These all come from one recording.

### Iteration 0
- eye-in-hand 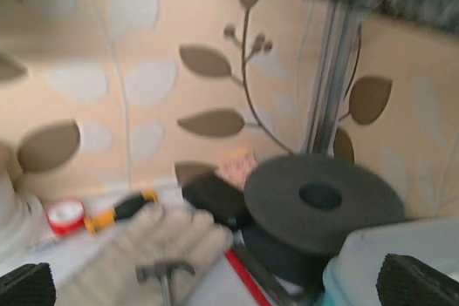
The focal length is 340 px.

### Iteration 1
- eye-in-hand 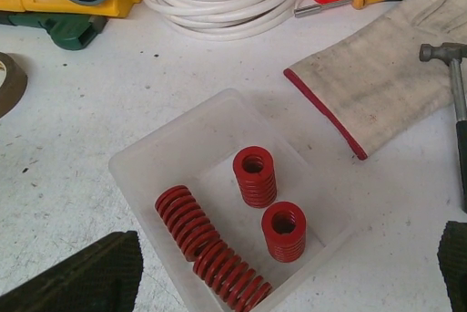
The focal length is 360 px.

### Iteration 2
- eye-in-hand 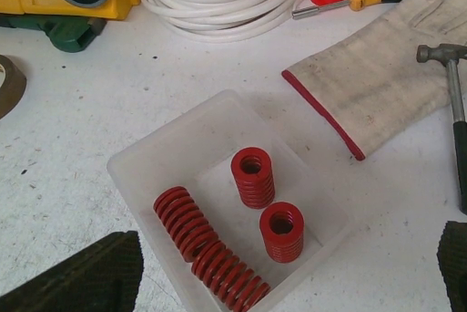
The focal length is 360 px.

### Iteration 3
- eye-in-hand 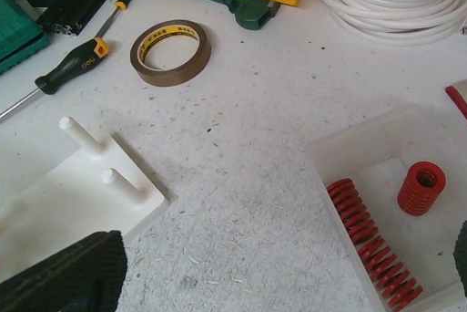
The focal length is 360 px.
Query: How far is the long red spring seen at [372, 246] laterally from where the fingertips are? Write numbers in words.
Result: Seven centimetres right.
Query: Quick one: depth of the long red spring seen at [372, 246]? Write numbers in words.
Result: Twenty-eight centimetres.
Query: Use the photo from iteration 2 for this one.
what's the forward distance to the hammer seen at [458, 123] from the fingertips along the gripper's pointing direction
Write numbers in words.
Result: Twenty-one centimetres.
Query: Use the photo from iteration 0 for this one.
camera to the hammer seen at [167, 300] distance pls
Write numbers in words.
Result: Thirty-six centimetres.
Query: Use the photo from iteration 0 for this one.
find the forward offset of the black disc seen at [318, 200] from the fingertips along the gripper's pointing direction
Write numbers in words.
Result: Thirty-one centimetres.
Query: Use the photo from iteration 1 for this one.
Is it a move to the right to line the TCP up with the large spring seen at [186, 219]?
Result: No.
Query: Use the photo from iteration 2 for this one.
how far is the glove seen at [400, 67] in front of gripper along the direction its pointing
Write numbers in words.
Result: Twenty-eight centimetres.
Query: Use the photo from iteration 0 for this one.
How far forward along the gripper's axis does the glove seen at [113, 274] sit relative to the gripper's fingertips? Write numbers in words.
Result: Twenty-two centimetres.
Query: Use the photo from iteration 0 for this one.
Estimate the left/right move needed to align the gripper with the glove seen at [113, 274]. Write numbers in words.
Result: Eleven centimetres left.
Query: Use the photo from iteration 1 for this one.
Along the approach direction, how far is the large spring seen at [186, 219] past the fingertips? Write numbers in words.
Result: Thirteen centimetres.
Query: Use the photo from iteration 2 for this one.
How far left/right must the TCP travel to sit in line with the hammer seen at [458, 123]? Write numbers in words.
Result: Fifteen centimetres right.
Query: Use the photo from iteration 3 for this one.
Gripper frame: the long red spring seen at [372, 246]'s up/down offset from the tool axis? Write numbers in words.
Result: Fourteen centimetres down.
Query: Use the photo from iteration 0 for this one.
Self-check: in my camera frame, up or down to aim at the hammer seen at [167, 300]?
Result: Down.
